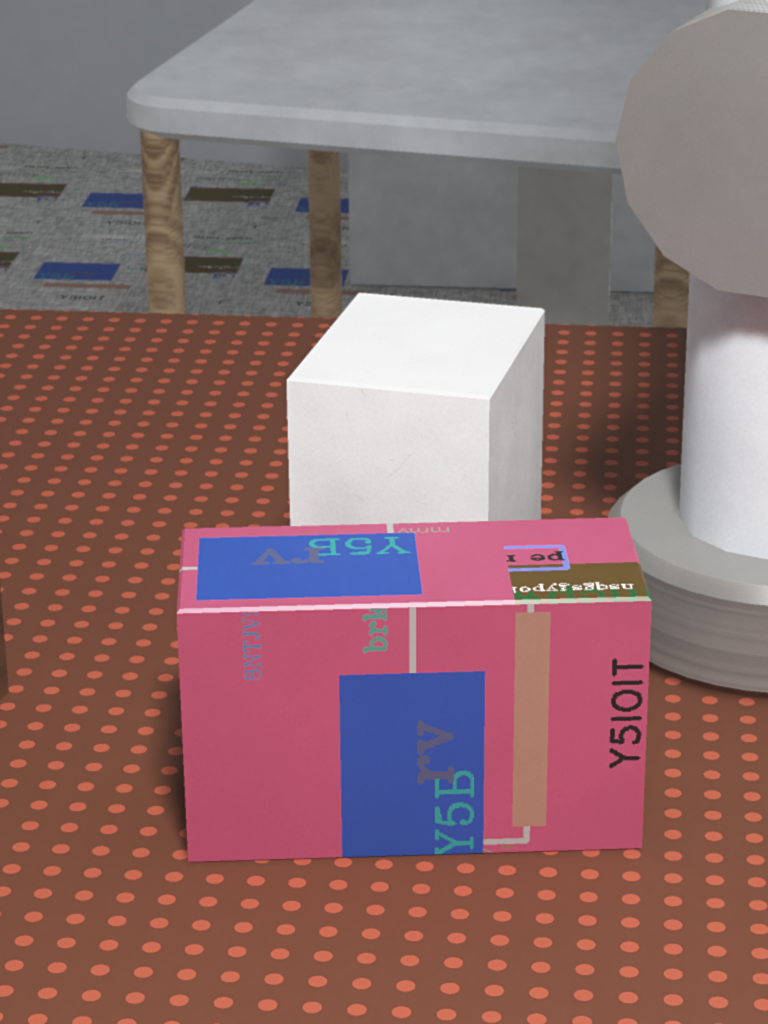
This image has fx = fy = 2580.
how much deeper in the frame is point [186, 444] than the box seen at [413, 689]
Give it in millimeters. 263 millimetres
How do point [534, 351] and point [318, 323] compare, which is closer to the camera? Point [534, 351]
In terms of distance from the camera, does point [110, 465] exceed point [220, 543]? Yes
